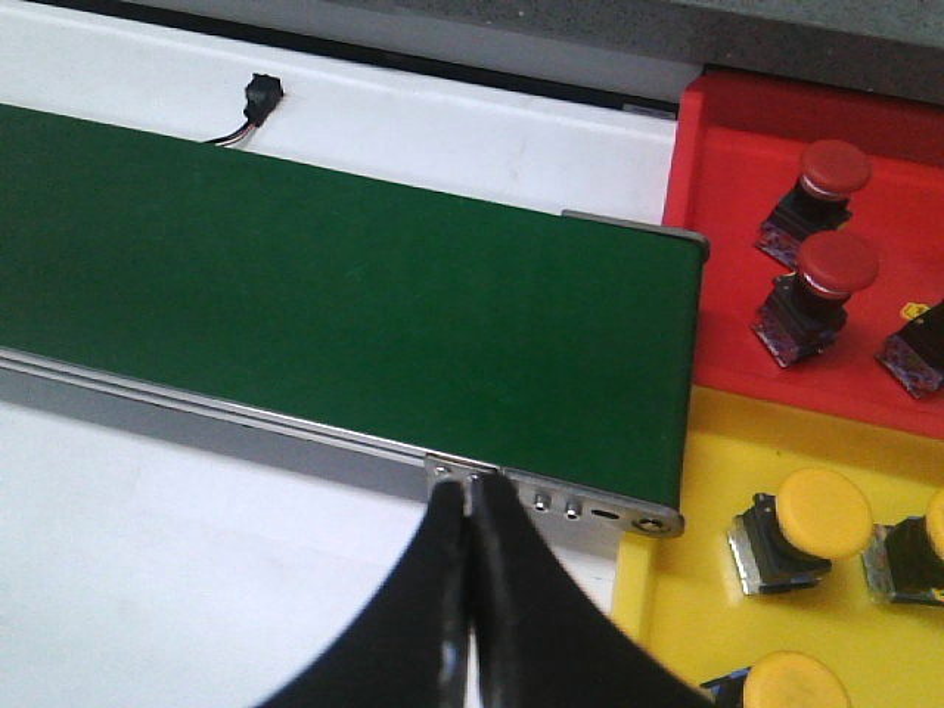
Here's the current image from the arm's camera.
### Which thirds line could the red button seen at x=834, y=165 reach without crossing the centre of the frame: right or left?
right

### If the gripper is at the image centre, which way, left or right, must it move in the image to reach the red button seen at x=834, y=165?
right

